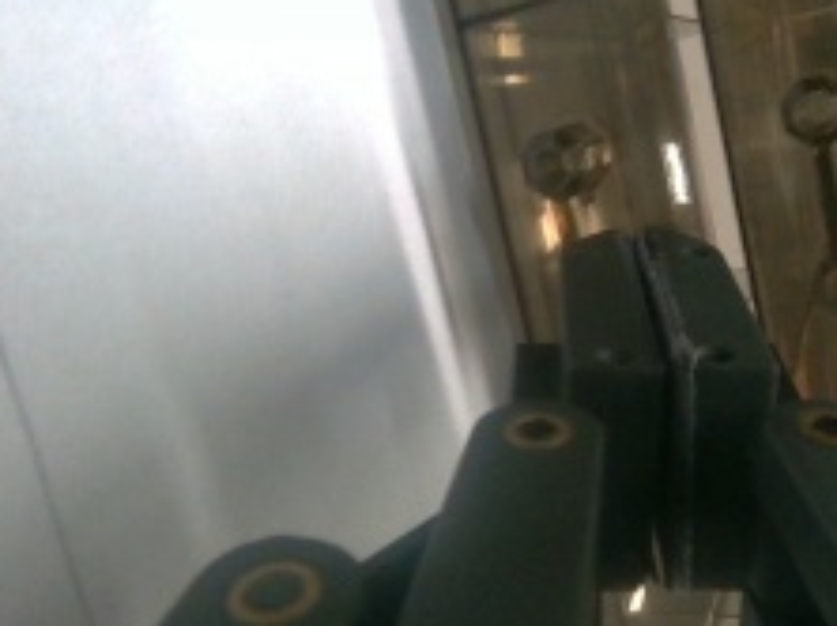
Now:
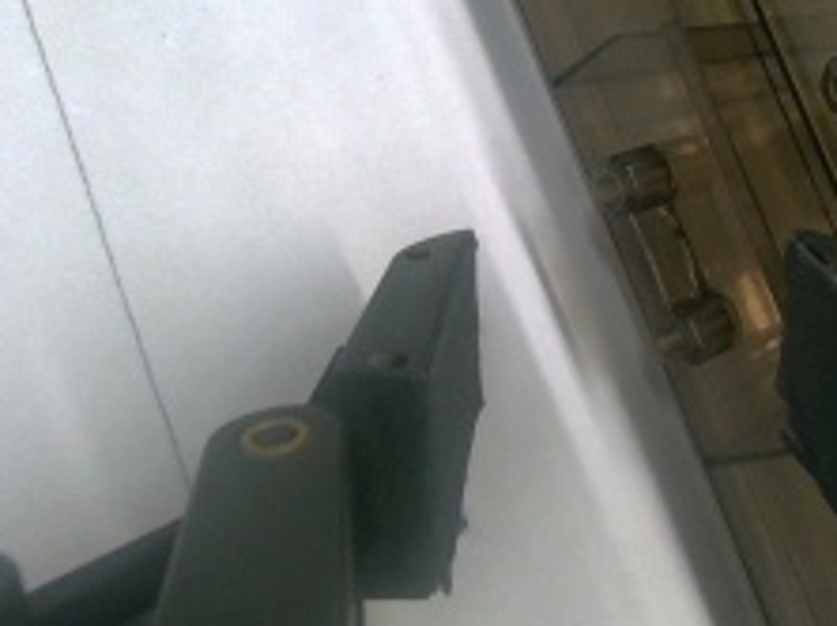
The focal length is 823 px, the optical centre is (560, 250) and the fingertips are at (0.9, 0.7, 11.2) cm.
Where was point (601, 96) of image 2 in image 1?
[525, 51]
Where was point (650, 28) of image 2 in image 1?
out of view
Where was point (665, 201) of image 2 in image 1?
[586, 190]
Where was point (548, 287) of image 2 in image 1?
[437, 260]
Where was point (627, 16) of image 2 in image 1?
out of view
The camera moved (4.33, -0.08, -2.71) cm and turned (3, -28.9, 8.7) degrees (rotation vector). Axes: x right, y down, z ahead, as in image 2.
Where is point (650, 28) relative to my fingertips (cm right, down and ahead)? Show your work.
In image 1: out of view, so can't triangulate
Depth ≈ 14.3 cm
Right of the camera = (x − centre x) × depth / focal length = (650 − 560) × 14.3 / 823 = 1.6 cm
Down from the camera = (y − centre y) × depth / focal length = (28 − 250) × 14.3 / 823 = -3.9 cm
Offset = (right, down, depth) − fingertips = (1.6, -3.9, 14.3) − (0.9, 0.7, 11.2) = (0.7, -4.6, 3.1) cm
Between the fingers? no
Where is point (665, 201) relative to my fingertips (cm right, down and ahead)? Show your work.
In image 1: (586, 190)
Lens distortion: small
Without the rotation = (586, 190) rotated by (-3, 28.9, -8.7) degrees = (1038, 189)
Parallax in x = 1038 − 665 = 373 px
Pixels from centre = 1038 − 560 = 478 px
Depth = (focal length × move right − pixels from centre × move ahead) / parallax = (823 × 4.33 − 478 × (-2.71)) / 373 = (3563.59 − (-1295.38)) / 373 = 4858.97 / 373 = 13.0 cm
Right of the camera = (x − centre x) × depth / focal length = (665 − 560) × 13.0 / 823 = 1.7 cm
Down from the camera = (y − centre y) × depth / focal length = (201 − 250) × 13.0 / 823 = -0.8 cm
Offset = (right, down, depth) − fingertips = (1.7, -0.8, 13.0) − (0.9, 0.7, 11.2) = (0.8, -1.5, 1.8) cm
Between the fingers? no
